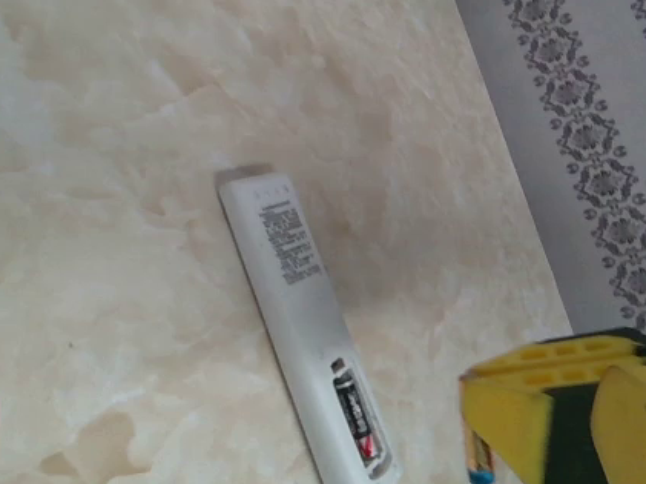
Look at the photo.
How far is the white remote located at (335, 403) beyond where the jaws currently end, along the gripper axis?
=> 154 millimeters.
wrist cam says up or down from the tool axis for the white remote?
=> Down.
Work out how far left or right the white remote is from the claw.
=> 21 millimeters right.
